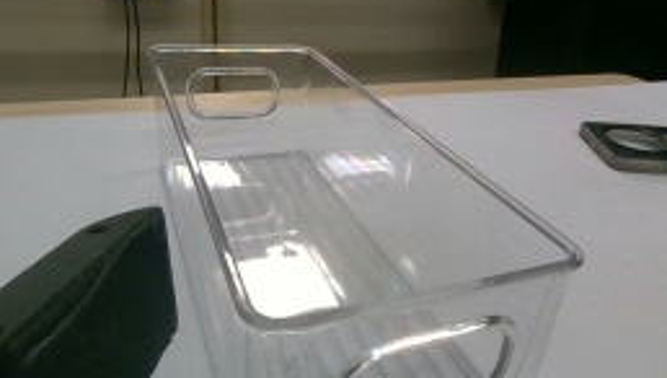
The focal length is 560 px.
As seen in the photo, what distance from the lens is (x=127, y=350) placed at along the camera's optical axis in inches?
3.15

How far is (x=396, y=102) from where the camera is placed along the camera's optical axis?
50.5 centimetres

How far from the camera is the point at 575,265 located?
0.152m

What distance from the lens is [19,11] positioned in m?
1.329

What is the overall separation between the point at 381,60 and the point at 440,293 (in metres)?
1.759

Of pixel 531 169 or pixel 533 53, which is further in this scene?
pixel 533 53

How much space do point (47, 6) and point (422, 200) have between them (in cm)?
137.8

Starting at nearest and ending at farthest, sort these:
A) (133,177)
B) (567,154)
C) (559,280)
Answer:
1. (559,280)
2. (133,177)
3. (567,154)

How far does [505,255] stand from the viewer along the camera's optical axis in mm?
188

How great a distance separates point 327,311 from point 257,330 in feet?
0.056

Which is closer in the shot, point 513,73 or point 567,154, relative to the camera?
point 567,154

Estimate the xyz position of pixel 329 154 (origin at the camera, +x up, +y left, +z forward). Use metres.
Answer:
(0.021, 0.002, 0.343)

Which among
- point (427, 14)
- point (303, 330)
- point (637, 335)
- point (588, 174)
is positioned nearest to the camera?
point (303, 330)

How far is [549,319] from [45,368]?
13.6 centimetres

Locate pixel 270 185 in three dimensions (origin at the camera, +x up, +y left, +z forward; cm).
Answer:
(0.2, 3.8, 35.0)

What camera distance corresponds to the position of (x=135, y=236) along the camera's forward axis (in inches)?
3.26

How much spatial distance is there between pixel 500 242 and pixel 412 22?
1.737 m

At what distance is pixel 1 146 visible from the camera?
379 mm

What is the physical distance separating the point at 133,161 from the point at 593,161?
1.087 feet

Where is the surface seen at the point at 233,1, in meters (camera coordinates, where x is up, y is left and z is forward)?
(0.508, 0.266, 1.548)

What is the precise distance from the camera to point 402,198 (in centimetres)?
25.9

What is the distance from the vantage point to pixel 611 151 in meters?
0.413

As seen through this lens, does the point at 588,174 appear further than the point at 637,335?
Yes
